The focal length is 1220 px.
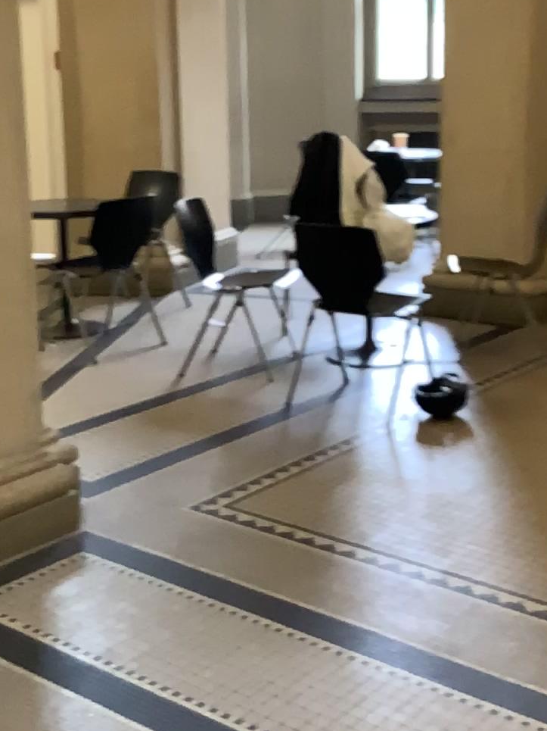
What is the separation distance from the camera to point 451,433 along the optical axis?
484 cm

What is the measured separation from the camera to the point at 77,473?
178 inches

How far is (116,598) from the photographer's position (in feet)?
11.6

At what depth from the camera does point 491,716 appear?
9.47 ft

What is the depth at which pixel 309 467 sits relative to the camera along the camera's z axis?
14.9 feet

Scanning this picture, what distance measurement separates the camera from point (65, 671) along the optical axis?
3.11 m

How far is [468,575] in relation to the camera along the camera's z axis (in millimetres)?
3635

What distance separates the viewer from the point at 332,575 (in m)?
3.65
